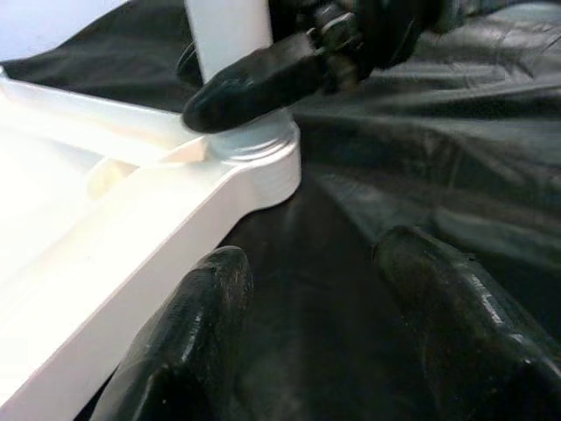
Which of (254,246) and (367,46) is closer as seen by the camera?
(367,46)

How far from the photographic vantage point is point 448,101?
0.851 ft

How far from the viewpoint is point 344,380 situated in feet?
0.449

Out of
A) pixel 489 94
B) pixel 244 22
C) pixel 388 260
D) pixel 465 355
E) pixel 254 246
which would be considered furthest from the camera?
pixel 489 94

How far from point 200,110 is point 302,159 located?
0.098m

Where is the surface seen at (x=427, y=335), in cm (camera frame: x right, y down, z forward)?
(3.0, 2.7, 7.5)

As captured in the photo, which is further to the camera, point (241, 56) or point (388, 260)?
point (241, 56)

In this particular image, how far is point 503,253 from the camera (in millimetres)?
167

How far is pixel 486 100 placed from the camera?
25.5cm

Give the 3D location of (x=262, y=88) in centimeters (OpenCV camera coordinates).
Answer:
(-0.8, -4.8, 13.9)

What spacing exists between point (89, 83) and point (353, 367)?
0.369 m

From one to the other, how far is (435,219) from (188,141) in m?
0.139

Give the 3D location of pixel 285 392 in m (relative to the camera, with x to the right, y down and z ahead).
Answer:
(0.001, 0.071, 0.137)

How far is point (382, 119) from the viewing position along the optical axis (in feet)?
0.828

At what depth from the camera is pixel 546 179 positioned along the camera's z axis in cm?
19.6

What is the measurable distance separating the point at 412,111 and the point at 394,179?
0.238ft

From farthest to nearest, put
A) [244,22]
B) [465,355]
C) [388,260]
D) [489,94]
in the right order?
[489,94]
[244,22]
[388,260]
[465,355]

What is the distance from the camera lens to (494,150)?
0.218 m

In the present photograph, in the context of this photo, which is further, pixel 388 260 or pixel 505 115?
pixel 505 115

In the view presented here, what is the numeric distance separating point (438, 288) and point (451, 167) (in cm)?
16.1

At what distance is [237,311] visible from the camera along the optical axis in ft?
0.269

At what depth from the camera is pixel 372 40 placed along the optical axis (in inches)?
5.88
